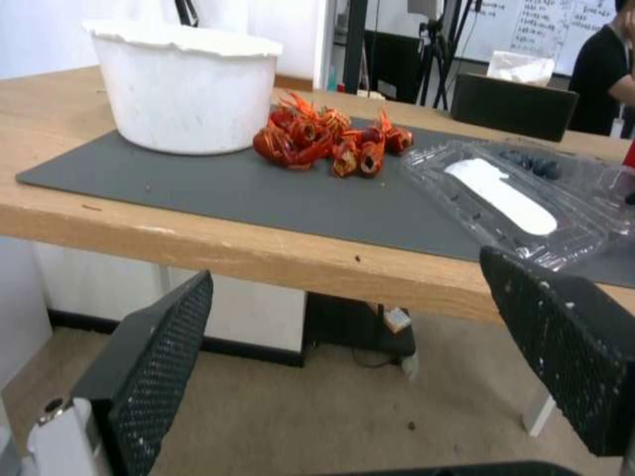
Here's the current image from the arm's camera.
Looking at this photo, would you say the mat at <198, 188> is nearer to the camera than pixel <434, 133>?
yes
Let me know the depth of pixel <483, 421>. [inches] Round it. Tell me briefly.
From the lens, pixel <483, 421> is about 44in away.
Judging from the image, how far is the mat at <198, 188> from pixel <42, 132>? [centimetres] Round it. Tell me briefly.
The segment joining the mat at <198, 188> and pixel <42, 132> has a length of 22cm.
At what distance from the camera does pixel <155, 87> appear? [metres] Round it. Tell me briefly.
In this image, the depth of pixel <155, 87> is roughly 0.32m.
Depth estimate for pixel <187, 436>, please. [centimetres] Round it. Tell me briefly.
The estimated depth of pixel <187, 436> from the camera is 97cm.
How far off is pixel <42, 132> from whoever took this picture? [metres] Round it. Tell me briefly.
The camera sees pixel <42, 132> at a depth of 0.36m.
